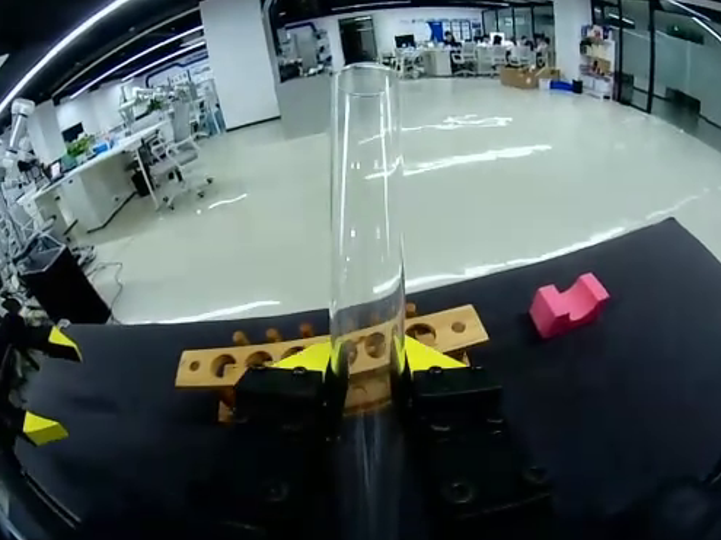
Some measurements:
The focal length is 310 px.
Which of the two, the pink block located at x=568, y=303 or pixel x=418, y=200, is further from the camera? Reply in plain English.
From the camera's viewpoint, the farther of the pink block located at x=568, y=303 and pixel x=418, y=200 is pixel x=418, y=200.

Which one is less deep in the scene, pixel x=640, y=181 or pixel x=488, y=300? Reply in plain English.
Depth-wise, of pixel x=640, y=181 and pixel x=488, y=300, the nearer is pixel x=488, y=300.

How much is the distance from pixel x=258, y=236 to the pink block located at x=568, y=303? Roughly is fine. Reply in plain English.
The estimated distance from the pink block located at x=568, y=303 to pixel x=258, y=236 is 2.0 metres.

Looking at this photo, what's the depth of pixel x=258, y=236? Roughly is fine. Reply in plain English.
Pixel x=258, y=236 has a depth from the camera of 2.0 metres.

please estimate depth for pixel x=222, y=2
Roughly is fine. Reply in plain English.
Looking through the camera, pixel x=222, y=2 is about 2.9 metres away.

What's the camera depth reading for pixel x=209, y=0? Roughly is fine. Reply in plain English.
The image puts pixel x=209, y=0 at a depth of 2.9 metres.

